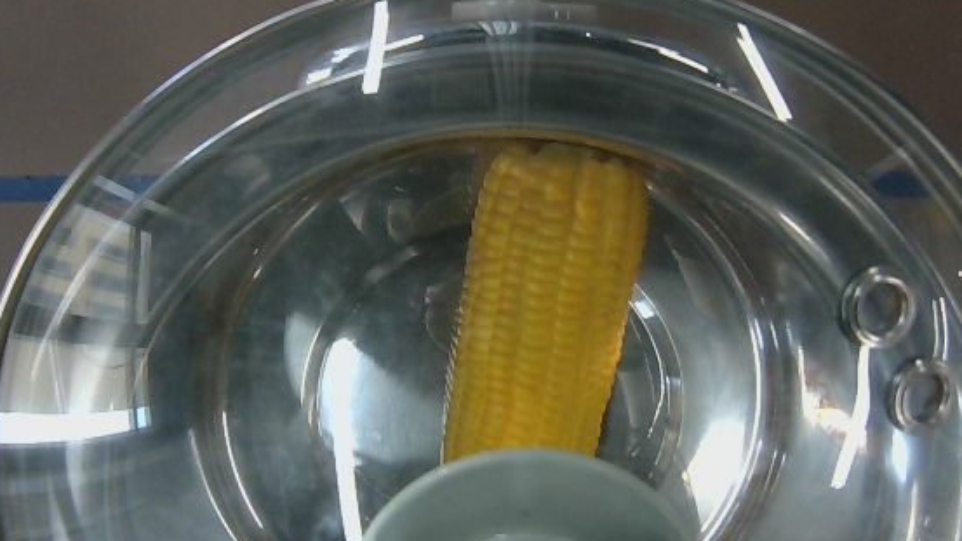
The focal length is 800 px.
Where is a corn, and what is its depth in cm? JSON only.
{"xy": [559, 223], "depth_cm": 21.7}
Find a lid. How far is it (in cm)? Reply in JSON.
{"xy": [220, 353], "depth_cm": 24.4}
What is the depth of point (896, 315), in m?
0.207
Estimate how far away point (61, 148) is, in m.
0.307
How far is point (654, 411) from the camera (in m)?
0.292
